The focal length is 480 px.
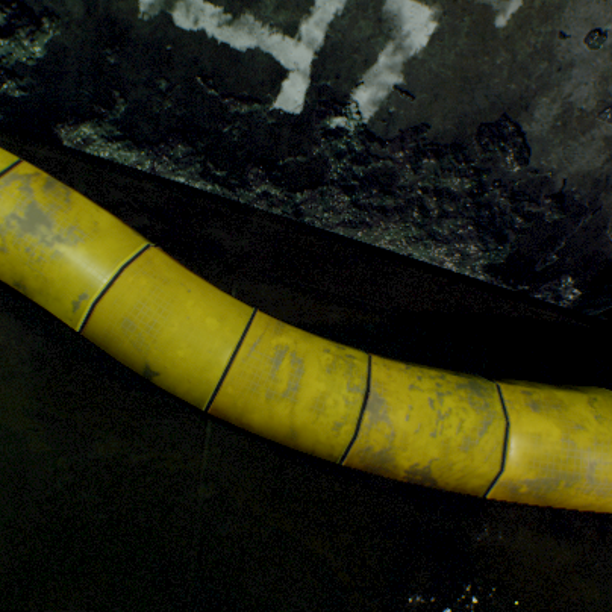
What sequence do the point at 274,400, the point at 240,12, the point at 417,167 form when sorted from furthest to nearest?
1. the point at 417,167
2. the point at 240,12
3. the point at 274,400

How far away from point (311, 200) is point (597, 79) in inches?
44.0

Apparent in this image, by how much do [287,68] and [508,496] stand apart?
166 cm

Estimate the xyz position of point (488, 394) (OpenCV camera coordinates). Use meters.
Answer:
(0.58, 0.29, 1.68)

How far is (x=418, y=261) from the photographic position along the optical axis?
2368mm

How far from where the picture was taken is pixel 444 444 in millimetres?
1581

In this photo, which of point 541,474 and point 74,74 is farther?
point 74,74

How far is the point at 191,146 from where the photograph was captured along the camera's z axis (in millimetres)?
1927

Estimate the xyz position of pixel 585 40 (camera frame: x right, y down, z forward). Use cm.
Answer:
(96, -93, 188)

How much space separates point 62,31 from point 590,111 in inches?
77.9

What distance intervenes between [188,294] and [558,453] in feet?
4.15

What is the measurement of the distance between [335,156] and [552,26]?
0.83 metres

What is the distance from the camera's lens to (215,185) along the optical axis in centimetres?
204

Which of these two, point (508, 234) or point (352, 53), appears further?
point (508, 234)

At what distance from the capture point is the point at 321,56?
180cm

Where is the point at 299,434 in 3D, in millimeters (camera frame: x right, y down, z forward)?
(-32, 417, 1572)

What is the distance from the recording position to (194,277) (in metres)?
1.61

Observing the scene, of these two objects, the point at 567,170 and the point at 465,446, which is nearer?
the point at 465,446

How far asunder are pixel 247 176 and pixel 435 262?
98cm

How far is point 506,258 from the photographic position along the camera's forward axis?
95.1 inches

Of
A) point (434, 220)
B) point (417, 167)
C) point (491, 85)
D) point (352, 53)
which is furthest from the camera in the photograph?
point (434, 220)

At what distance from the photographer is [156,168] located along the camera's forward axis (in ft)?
6.45

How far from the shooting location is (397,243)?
7.56ft
